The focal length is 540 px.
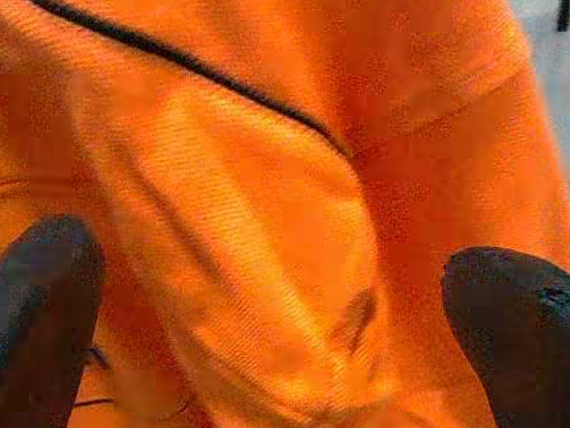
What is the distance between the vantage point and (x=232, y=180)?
99 millimetres

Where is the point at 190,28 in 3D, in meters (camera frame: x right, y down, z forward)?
(-0.017, -0.033, 0.094)

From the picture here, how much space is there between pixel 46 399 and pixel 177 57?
0.196ft

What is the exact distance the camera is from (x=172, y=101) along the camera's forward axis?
92 millimetres

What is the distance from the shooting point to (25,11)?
85mm

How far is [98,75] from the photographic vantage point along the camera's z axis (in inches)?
3.41

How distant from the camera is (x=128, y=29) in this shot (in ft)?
0.28

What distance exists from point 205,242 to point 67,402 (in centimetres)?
3.7

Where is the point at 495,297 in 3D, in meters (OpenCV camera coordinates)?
(0.035, 0.014, 0.091)

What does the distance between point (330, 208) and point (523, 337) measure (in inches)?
1.80

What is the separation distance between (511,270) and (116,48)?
75mm

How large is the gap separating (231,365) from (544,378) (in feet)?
0.20

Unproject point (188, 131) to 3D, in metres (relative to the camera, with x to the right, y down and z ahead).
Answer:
(-0.017, -0.015, 0.094)

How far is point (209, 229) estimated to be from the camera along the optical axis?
0.10 meters

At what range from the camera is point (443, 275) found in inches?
4.30

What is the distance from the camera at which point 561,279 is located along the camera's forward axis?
8.4cm

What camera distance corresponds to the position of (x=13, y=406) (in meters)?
0.06
